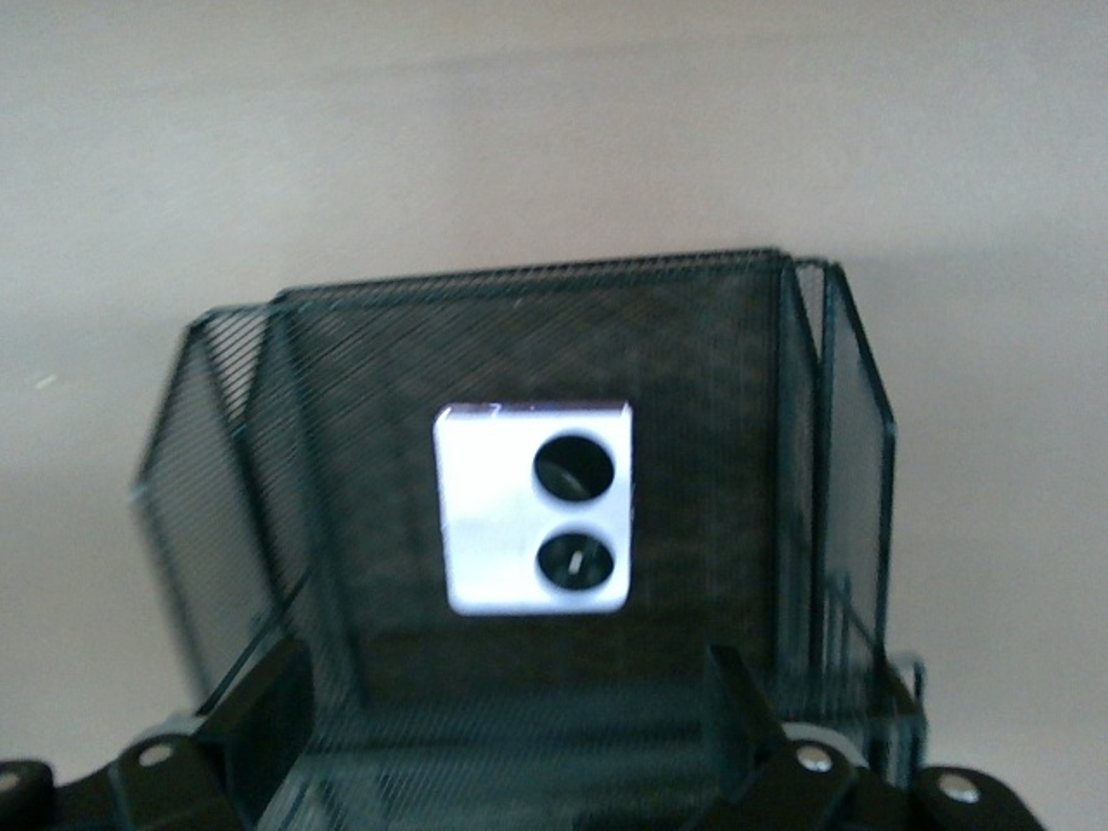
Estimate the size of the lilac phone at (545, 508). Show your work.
Real size: about 7.6 cm
Edges: (439, 510), (631, 508)
Size in pixels = sqrt((631 - 439)^2 + (510 - 508)^2) = 192 px
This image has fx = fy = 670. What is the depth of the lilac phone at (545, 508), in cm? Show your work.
Depth = focal length * real size / size in pixels = 670 * 7.6 / 192 = 26.5 cm
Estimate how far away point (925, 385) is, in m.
0.333
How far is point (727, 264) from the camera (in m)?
0.313
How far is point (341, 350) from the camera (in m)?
0.325
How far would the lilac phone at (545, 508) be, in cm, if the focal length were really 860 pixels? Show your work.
Depth = focal length * real size / size in pixels = 860 * 7.6 / 192 = 34.0 cm
